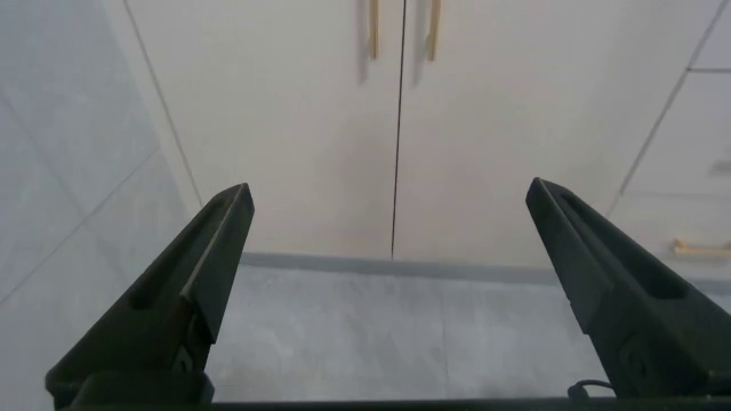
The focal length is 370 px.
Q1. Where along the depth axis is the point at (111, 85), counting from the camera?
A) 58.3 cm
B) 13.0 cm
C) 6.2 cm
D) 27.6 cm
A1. A)

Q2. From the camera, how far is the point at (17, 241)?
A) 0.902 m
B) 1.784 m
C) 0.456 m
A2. C)

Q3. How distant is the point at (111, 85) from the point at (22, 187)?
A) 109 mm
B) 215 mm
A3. B)

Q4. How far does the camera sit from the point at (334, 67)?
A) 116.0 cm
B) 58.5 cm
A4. B)

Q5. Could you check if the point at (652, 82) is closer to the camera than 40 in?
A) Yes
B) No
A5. A)

